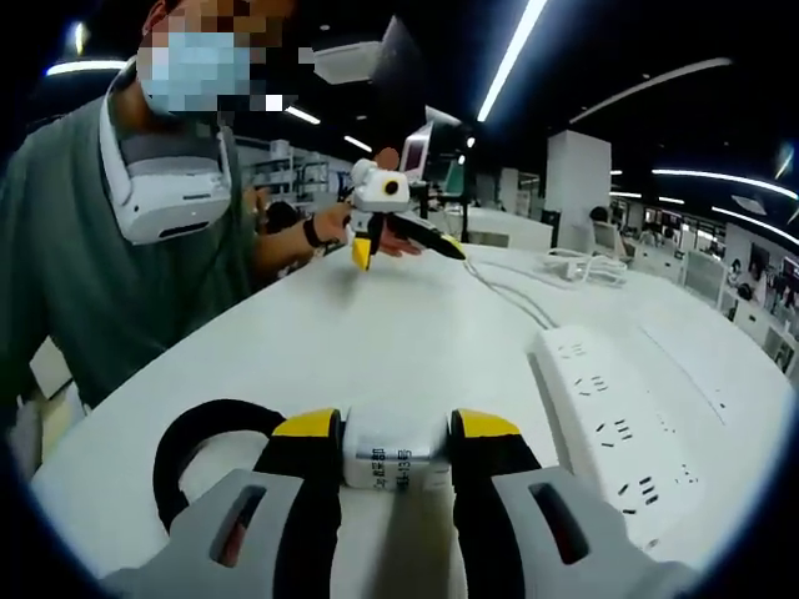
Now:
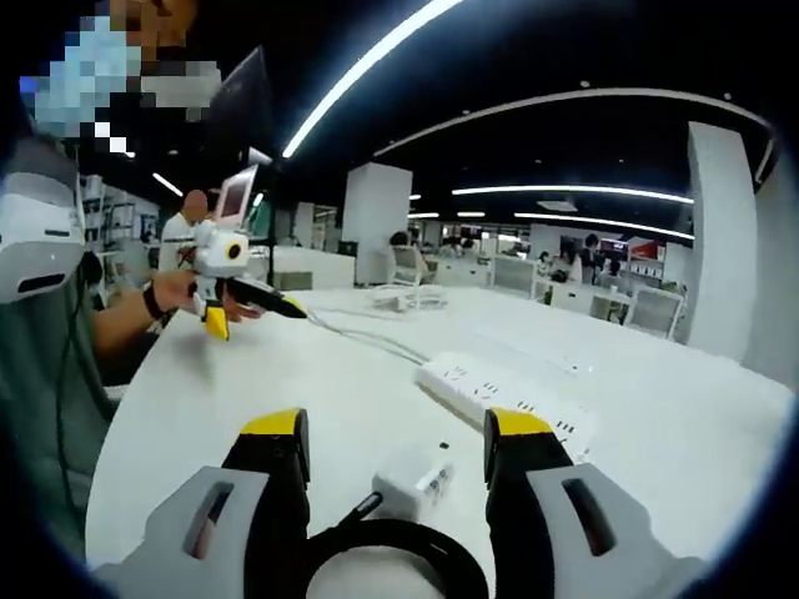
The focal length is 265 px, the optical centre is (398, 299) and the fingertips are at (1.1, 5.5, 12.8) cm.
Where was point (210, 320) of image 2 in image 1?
[354, 249]
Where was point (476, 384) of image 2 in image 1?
[583, 374]
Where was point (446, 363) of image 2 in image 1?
[568, 336]
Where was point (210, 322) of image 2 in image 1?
[354, 251]
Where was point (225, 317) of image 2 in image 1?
[372, 248]
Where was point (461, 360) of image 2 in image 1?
[589, 338]
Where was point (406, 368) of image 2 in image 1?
[529, 330]
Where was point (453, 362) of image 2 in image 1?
[578, 337]
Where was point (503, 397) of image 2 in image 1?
[605, 403]
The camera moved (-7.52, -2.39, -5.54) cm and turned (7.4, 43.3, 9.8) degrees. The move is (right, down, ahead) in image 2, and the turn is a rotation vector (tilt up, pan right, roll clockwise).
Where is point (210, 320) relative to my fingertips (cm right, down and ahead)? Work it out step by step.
Same point in image 1: (354, 249)
Lens distortion: too large to triangulate
Estimated depth ≈ 24.9 cm
Right of the camera ≈ -21.8 cm
Down from the camera ≈ 2.4 cm
Offset = (right, down, depth) - fingertips = (-21.8, 2.4, 24.9) - (1.1, 5.5, 12.8) = (-22.9, -3.1, 12.1) cm
If I closed now, would that point be between the fingertips? no
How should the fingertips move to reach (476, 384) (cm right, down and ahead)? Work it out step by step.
Same point in image 1: (583, 374)
Lens distortion: too large to triangulate
Estimated depth ≈ 25.7 cm
Right of the camera ≈ 8.1 cm
Down from the camera ≈ 8.9 cm
Offset = (right, down, depth) - fingertips = (8.1, 8.9, 25.7) - (1.1, 5.5, 12.8) = (7.0, 3.4, 12.9) cm
If I closed now, would that point be between the fingertips? no
